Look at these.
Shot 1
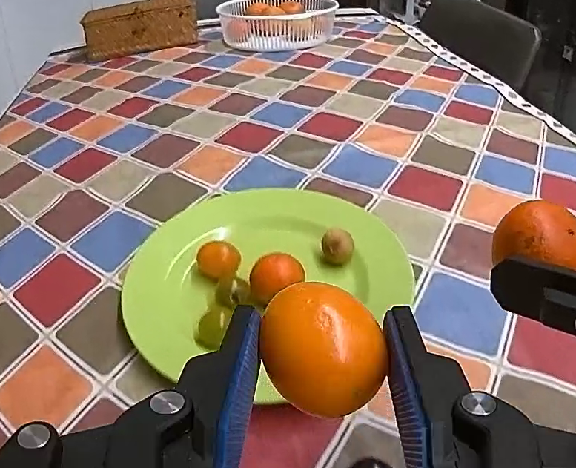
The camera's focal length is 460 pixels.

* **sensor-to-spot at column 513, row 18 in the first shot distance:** 67.5 centimetres
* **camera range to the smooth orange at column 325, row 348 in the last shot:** 10.3 centimetres
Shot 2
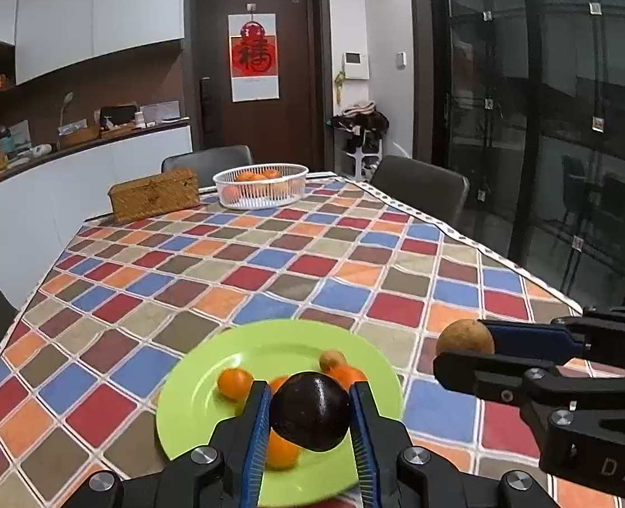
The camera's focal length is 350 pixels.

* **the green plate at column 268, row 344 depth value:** 34.9 centimetres
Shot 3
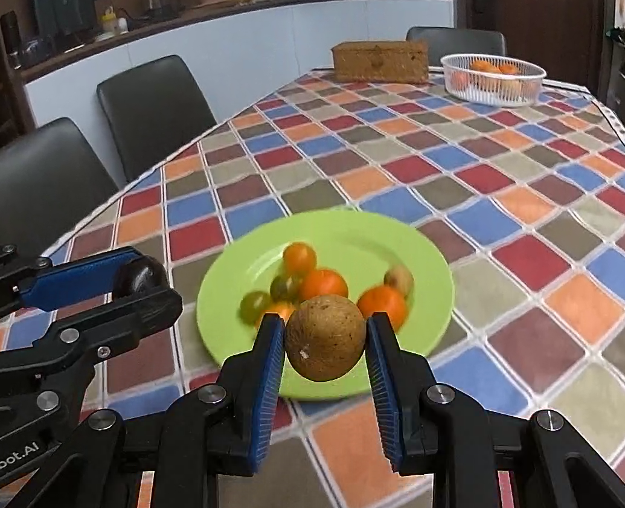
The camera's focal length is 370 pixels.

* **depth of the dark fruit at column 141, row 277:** 13.3 centimetres
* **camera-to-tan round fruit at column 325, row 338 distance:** 10.8 centimetres
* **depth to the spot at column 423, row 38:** 106.7 centimetres
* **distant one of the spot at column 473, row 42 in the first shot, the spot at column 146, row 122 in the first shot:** the spot at column 473, row 42 in the first shot
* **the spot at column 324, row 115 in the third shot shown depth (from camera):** 69.7 centimetres
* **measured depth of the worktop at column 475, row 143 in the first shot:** 52.0 centimetres
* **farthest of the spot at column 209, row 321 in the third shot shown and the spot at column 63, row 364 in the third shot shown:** the spot at column 209, row 321 in the third shot shown
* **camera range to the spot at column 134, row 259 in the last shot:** 13.9 centimetres
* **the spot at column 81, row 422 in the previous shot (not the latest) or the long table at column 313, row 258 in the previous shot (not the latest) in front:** the spot at column 81, row 422 in the previous shot (not the latest)
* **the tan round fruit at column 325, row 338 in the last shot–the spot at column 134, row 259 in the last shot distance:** 8.4 centimetres
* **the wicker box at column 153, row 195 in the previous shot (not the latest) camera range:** 85.0 centimetres
